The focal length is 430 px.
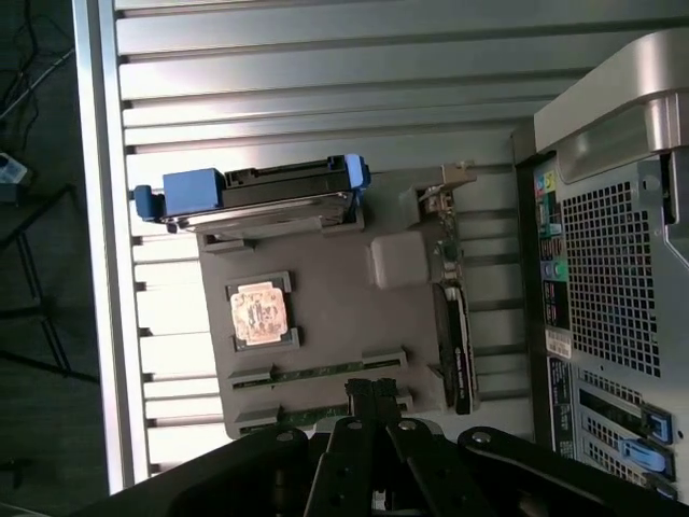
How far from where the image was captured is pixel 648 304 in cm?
23.2

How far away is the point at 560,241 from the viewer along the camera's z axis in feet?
1.047

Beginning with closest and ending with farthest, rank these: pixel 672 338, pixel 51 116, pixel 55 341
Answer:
pixel 672 338 < pixel 55 341 < pixel 51 116

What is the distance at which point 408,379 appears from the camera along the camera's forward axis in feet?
1.180

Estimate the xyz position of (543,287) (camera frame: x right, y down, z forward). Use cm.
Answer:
(16.6, 1.9, 35.1)

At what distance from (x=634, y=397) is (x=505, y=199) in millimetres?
183

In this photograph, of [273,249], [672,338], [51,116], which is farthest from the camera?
[51,116]

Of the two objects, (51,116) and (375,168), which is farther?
(51,116)

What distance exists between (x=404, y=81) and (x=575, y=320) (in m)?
0.242

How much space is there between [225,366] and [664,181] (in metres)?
0.330

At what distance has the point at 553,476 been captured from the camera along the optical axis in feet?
0.275

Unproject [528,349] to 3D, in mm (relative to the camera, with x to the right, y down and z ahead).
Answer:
(159, 73, 362)

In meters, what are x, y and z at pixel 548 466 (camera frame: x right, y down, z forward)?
(0.043, 0.042, 0.087)

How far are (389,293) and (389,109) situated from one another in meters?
0.161

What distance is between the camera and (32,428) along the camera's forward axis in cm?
119.2

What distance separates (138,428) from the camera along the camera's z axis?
367 mm

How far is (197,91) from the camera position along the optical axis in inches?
14.52

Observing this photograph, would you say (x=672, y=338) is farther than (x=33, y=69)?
No

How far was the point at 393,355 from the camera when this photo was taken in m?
0.343

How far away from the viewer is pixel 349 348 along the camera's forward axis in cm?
35.9

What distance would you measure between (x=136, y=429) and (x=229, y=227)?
233 mm

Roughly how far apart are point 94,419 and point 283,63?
121.8 centimetres

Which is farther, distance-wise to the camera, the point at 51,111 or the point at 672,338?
the point at 51,111
